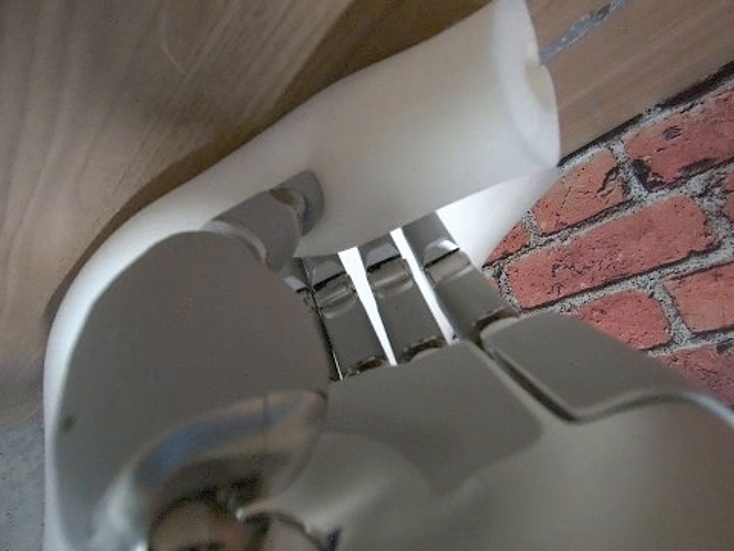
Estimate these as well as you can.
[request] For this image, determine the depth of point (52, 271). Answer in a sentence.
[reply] The z-distance from the camera to point (52, 271) is 0.161 m.
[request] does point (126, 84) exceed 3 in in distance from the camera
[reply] yes
